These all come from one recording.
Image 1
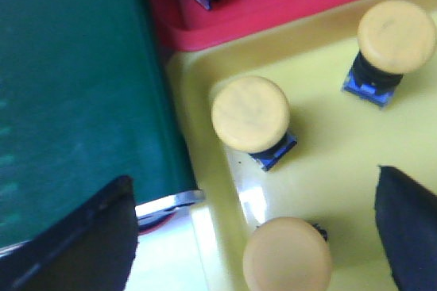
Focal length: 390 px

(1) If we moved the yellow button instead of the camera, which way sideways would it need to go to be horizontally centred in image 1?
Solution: left
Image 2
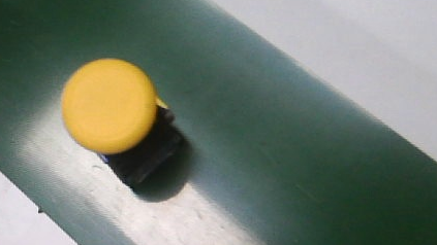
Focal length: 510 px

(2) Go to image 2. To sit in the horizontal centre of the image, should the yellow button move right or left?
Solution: right
